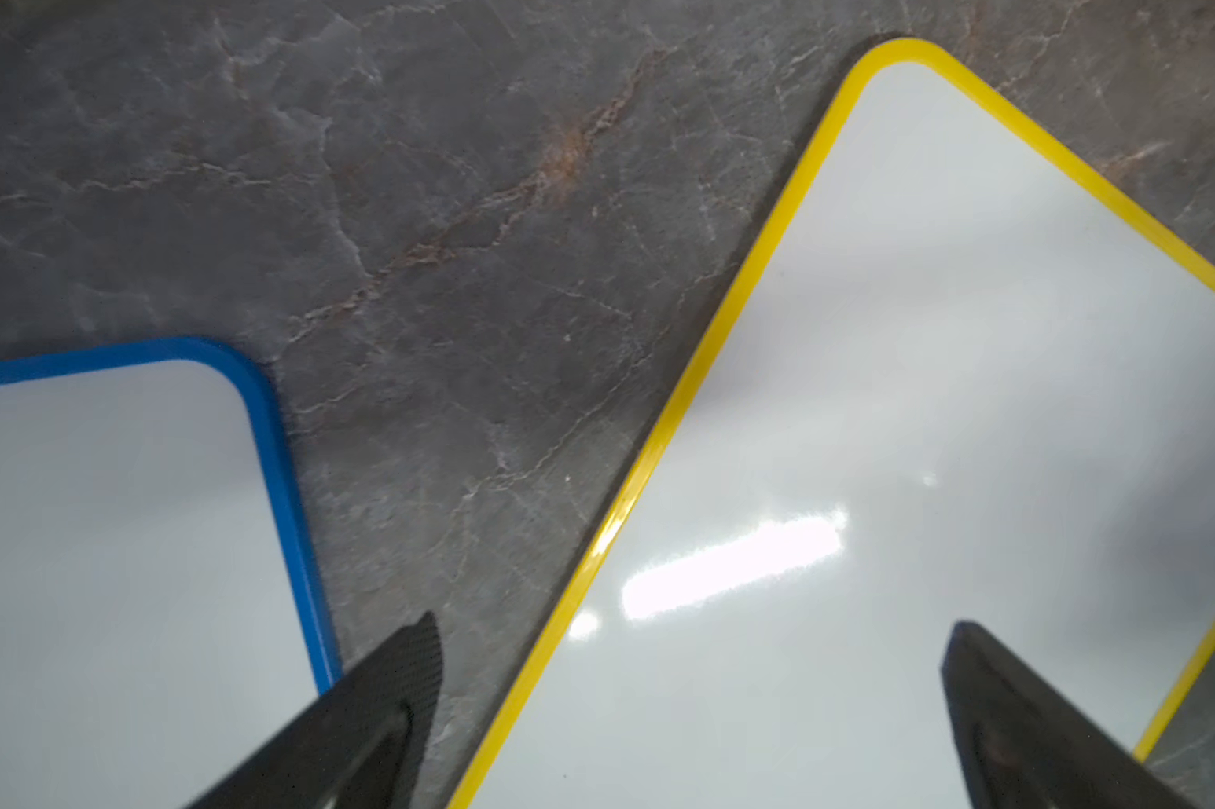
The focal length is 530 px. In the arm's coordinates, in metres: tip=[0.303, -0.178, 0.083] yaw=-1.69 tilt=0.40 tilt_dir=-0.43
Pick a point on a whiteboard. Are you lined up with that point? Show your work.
Whiteboard: at (1003, 424)
Spot straight below the gripper: (649, 514)
Offset right in the picture ≈ 0.115 m
Offset up in the picture ≈ 0.023 m
Picture right, in the arm's axes = (cos(yaw), sin(yaw)) = (cos(-1.69), sin(-1.69)) = (-0.119, -0.993)
Picture up, in the arm's axes = (-sin(yaw), cos(yaw)) = (0.993, -0.119)
Move = offset right × picture right + offset up × picture up = 0.115 × (-0.119, -0.993) + 0.023 × (0.993, -0.119) = (0.009, -0.117) m
Target = tip + move = (0.303, -0.178) + (0.009, -0.117) = (0.312, -0.295) m
Distance to move = √(0.009² + (-0.117)²) = 0.117 m
Lined up (within 0.02 m)? 0.117 ≥ 0.02, so no
